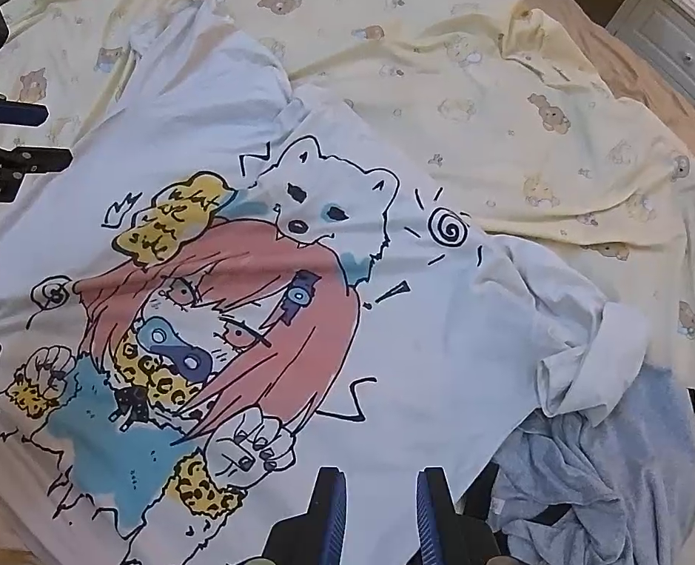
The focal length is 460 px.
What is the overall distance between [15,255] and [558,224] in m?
0.605

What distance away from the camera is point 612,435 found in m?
0.353

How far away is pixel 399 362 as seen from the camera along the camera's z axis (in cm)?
39.6

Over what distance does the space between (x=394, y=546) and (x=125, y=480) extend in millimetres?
243

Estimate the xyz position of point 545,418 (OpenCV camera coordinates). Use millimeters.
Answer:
(183, 120, 374)

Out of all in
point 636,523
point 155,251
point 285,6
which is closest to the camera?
point 636,523

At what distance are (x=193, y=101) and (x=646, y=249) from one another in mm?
569

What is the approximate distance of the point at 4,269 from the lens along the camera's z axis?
39.7 cm

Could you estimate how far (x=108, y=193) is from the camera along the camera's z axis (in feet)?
1.455

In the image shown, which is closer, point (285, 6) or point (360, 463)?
point (360, 463)

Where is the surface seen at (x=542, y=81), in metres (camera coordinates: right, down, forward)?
(0.267, -0.296, 0.556)

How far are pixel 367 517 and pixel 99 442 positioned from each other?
0.249m

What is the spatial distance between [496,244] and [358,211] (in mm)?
137

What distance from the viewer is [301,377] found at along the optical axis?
0.384 meters

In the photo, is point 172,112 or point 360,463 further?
point 172,112

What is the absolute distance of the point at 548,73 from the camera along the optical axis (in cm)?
56.3

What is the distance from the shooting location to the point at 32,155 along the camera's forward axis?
10.05 inches

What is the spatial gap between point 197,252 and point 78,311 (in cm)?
13.4

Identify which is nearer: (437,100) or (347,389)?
(347,389)

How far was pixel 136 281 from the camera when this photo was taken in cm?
40.6

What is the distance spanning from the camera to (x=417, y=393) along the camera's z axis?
385mm

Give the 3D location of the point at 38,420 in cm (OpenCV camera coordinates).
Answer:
(-29.4, 11.5, 34.1)

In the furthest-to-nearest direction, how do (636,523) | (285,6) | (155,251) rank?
1. (285,6)
2. (155,251)
3. (636,523)
